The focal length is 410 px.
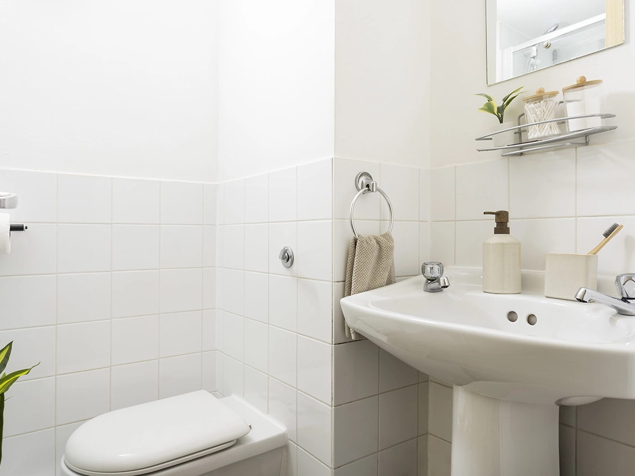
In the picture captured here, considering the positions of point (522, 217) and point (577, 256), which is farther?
point (522, 217)

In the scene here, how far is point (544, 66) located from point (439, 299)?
0.65 m

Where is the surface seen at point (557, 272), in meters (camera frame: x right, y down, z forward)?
(0.53, 0.08, 0.92)

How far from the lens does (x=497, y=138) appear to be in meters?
1.09

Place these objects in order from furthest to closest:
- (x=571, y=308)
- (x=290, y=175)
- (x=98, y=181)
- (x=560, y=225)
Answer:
1. (x=98, y=181)
2. (x=290, y=175)
3. (x=560, y=225)
4. (x=571, y=308)

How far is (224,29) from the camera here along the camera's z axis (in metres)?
1.67

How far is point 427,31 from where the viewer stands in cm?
132

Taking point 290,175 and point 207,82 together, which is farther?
point 207,82

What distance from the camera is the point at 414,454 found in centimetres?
126

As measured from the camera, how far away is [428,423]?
1.29 meters

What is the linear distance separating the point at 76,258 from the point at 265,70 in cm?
90

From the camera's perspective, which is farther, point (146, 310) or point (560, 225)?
point (146, 310)

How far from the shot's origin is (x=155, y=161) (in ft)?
5.17

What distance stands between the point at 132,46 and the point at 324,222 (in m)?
1.06

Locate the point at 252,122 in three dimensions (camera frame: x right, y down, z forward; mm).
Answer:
(-226, -406, 1454)

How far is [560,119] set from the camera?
2.99ft

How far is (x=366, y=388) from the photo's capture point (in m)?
1.13

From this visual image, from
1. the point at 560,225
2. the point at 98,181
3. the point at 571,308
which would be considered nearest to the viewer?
the point at 571,308

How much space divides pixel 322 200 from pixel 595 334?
2.20ft

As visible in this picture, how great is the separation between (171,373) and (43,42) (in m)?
1.24

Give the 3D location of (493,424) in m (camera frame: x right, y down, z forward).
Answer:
(0.35, 0.38, 0.84)

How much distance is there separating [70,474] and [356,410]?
2.43 ft

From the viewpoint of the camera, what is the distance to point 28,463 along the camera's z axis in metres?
1.32
